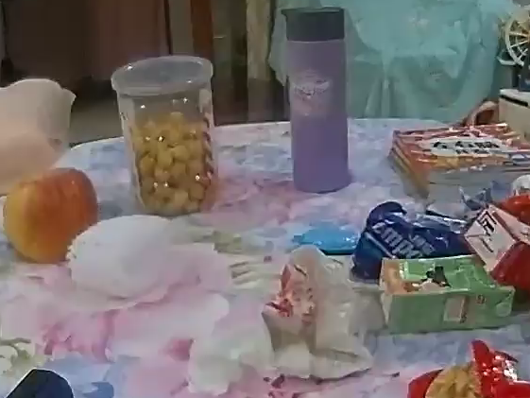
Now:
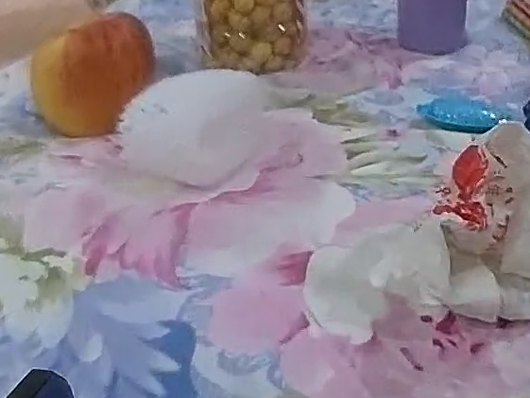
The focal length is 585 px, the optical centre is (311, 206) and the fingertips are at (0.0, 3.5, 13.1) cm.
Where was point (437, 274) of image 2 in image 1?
[266, 348]
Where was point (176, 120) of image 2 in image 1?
[107, 251]
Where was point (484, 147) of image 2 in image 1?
[290, 263]
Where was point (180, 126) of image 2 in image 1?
[110, 255]
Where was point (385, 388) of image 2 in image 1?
out of view
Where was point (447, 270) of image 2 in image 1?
[270, 345]
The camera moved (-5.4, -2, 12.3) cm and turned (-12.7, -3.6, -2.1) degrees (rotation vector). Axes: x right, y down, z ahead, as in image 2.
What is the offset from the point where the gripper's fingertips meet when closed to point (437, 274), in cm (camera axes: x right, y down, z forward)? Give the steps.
In image 1: (266, 348)
Lens distortion: small
Corrected for the turn = (266, 348) rotated by (12.7, 3.6, 2.1) degrees = (301, 214)
Shift in x = 301 - 437 = -136 px
Pixels from centre = 301 - 311 = -10 px
Depth = (focal length * move right - pixels from centre * move ahead) / shift = (585 * (-5.4) - (-10) * 12.3) / (-136) = (-3159 - (-123)) / (-136) = -3036 / (-136) = 22.3 cm
Right of the camera = (x - centre x) * depth / focal length = (437 - 311) * 22.3 / 585 = 4.8 cm
Down from the camera = (y - centre y) * depth / focal length = (274 - 206) * 22.3 / 585 = 2.6 cm
Offset = (right, down, depth) - fingertips = (4.8, 2.6, 22.3) - (0.0, 3.5, 13.1) = (4.8, -0.9, 9.2) cm
Between the fingers? no
